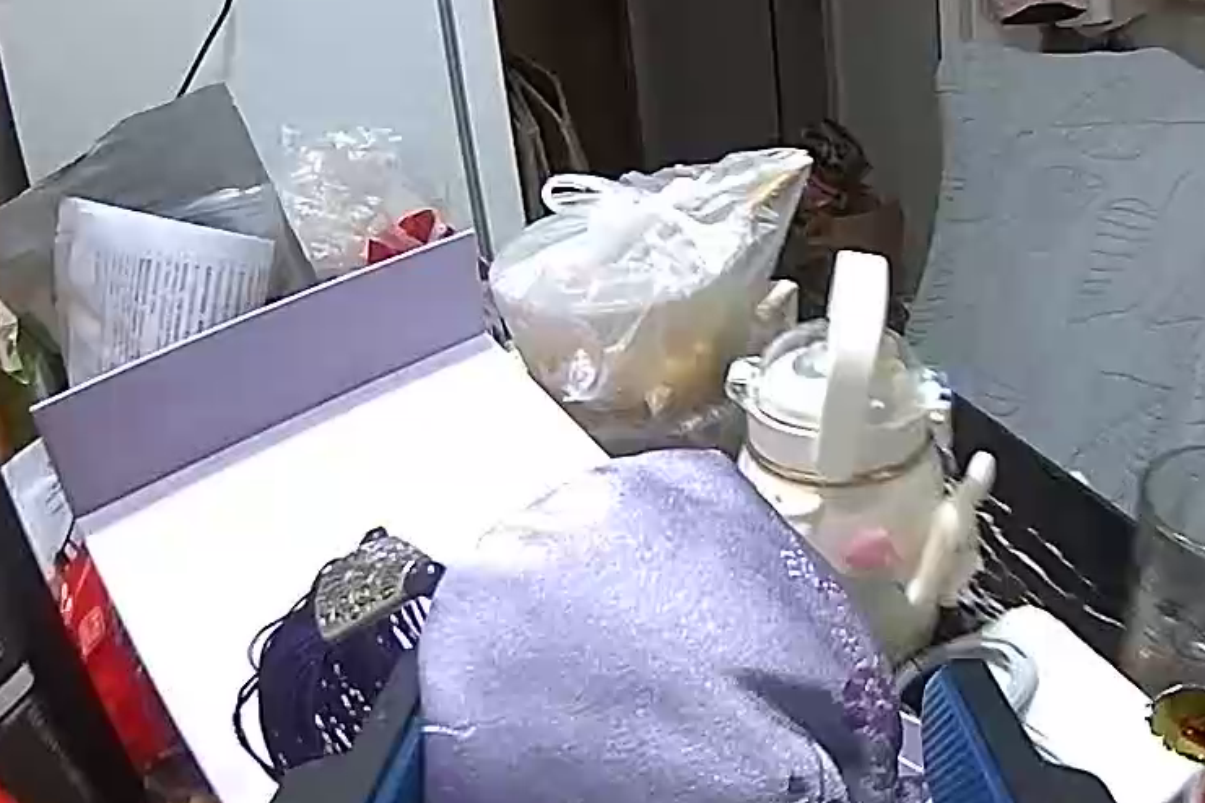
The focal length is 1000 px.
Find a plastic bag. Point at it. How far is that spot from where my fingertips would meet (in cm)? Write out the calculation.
Where the fingertips would meet: at (680, 672), depth ~ 13.1 cm
Plastic bag: at (639, 288), depth ~ 48.4 cm
Ahead = object depth - fingertip depth = 48.4 - 13.1 = 35.3 cm
Right of the fingertips ~ -2.0 cm
Down from the fingertips ~ -9.5 cm
Distance = sqrt(ahead**2 + right**2 + down**2) = sqrt(35.3**2 + (-2.0)**2 + (-9.5)**2) = 36.6 cm
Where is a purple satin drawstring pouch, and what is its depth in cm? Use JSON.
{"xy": [656, 727], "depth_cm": 9.6}
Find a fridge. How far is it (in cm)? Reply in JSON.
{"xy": [265, 44], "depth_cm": 86.6}
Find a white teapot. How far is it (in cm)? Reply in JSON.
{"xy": [851, 483], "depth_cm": 40.6}
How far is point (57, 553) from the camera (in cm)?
46.1
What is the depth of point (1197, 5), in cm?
205.0
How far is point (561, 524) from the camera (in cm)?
11.3
